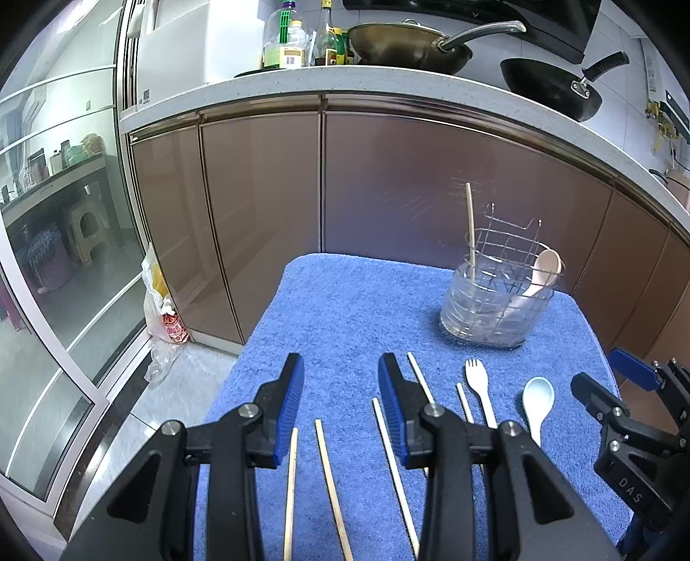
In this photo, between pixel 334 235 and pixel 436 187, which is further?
pixel 334 235

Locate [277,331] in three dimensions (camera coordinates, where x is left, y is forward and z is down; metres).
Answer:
(0.083, 0.335, 0.053)

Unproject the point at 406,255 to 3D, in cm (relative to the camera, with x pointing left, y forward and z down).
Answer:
(-11.9, 47.4, -6.4)

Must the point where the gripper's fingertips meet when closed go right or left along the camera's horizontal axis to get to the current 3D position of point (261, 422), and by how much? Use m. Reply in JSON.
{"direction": "left", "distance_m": 0.025}

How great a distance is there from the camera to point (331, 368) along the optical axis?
29.3 cm

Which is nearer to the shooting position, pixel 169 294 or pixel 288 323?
pixel 288 323

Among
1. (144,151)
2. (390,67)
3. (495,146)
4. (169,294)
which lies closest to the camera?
(390,67)

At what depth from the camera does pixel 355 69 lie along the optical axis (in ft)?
0.948

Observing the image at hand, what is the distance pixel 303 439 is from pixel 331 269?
289mm

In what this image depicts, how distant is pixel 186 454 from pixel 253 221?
0.495m

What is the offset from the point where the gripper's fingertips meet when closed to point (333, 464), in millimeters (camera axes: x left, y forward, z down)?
(7, 73, 123)

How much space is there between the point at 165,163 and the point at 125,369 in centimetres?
77.6

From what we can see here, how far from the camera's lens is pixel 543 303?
25.7 cm

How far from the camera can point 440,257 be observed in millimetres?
458

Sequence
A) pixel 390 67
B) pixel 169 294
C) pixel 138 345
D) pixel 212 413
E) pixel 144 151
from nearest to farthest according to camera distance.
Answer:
pixel 212 413 < pixel 390 67 < pixel 144 151 < pixel 169 294 < pixel 138 345

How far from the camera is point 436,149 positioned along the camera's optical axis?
0.347m

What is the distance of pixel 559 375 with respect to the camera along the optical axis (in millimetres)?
265

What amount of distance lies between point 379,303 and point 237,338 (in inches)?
21.23

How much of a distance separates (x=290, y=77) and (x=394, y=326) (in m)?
0.413

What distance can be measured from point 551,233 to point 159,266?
963mm

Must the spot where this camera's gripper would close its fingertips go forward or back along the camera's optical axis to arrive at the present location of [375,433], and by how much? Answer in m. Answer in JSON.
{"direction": "forward", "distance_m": 0.099}

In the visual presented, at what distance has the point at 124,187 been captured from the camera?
2.058ft

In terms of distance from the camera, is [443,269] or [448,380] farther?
[443,269]

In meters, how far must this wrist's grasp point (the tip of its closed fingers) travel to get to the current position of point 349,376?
0.166

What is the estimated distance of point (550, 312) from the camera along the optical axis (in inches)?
14.56

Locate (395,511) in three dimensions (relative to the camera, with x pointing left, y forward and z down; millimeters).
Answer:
(-46, 166, 190)

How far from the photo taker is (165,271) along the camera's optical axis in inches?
25.87
